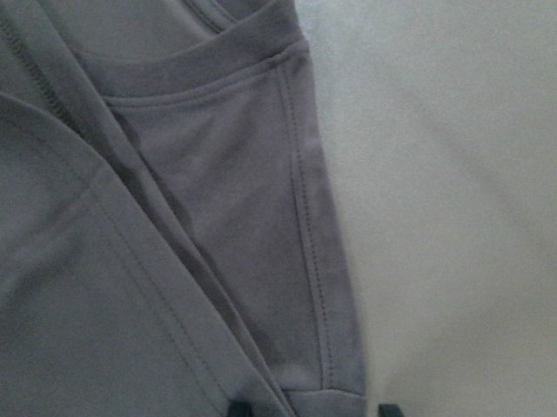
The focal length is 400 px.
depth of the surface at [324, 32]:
16.2 centimeters
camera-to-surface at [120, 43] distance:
17.0 centimeters
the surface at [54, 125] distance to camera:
16.6 centimeters
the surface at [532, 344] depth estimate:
14.6 centimeters
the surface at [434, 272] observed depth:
15.1 centimeters
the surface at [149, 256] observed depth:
16.1 centimeters
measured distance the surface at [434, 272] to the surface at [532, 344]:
4.3 centimeters
